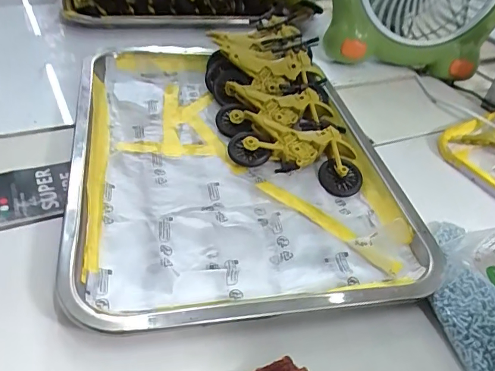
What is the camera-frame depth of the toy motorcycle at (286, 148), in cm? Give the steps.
Edges: (232, 136), (363, 179)
True span across the view ≈ 12.7 cm
Apparent span = √((363 - 232)² + (179 - 136)²) = 138 px
Focal length ≈ 440 px
Depth = focal length × true span / apparent span = 440 × 12.7 / 138 = 40.5 cm
